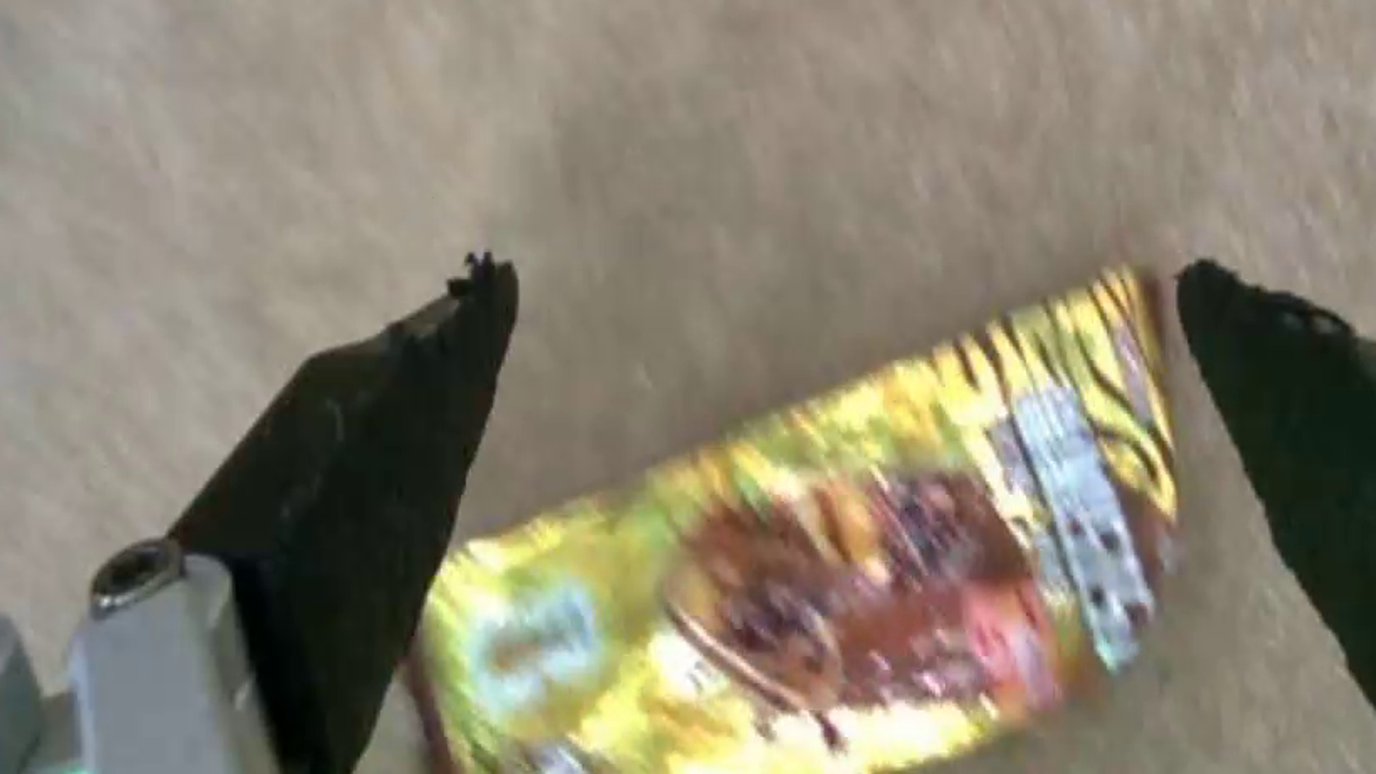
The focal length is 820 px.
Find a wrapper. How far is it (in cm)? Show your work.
Pixel: (843, 593)
Opposite edges: (434, 766), (1172, 454)
Apparent span = sqrt((1172 - 434)^2 + (766 - 454)^2) = 801 px
Real span: about 19.0 cm
Distance = focal length * real span / apparent span = 820 * 19.0 / 801 = 19.5 cm
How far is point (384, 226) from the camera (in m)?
0.242
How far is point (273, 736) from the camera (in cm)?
7.1
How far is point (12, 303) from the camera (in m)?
0.247
